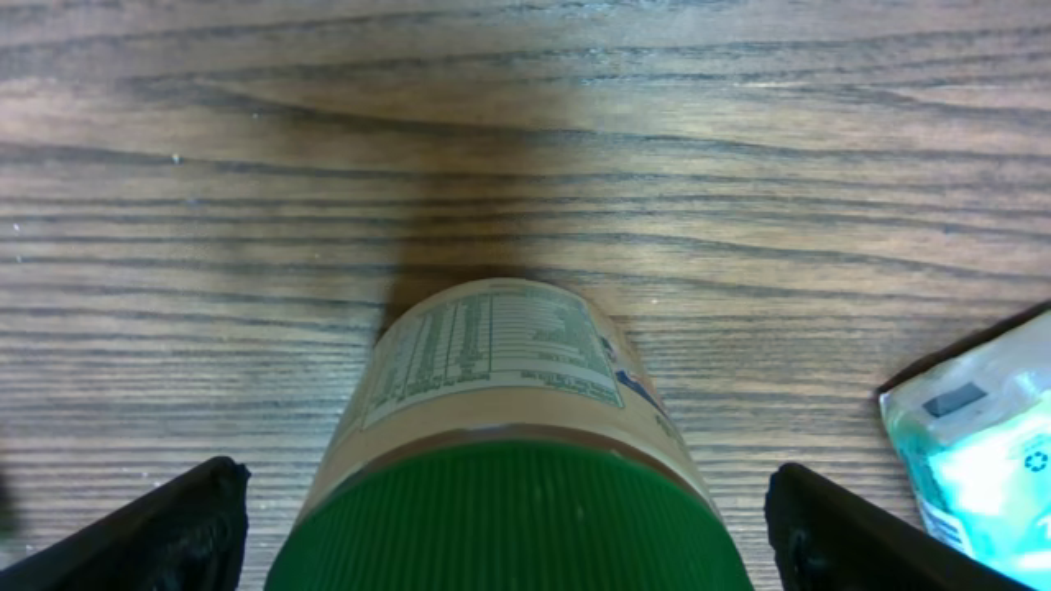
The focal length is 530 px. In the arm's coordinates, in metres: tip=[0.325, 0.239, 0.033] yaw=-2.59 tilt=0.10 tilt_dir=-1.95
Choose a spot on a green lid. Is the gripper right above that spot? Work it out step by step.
Green lid: pixel (498, 514)
Spot straight below the gripper: (508, 377)
Error right in the image ≈ -0.005 m
Error up in the image ≈ 0.023 m, after correcting for the viewing angle (in raw pixels, the point is below the landing spot)
Image right, in the arm's axes = (cos(yaw), sin(yaw)) = (cos(-2.59), sin(-2.59)) = (-0.852, -0.524)
Image up, in the arm's axes = (-sin(yaw), cos(yaw)) = (0.524, -0.852)
Move = error right * image right + error up * image up = -0.005 * (-0.852, -0.524) + 0.023 * (0.524, -0.852) = (0.016, -0.017) m
Goal = tip + move = (0.325, 0.239) + (0.016, -0.017) = (0.341, 0.222) m
Distance to move = sqrt(0.016^2 + (-0.017)^2) = 0.023 m
Lined up (within 0.02 m)? 0.023 >= 0.02, so no
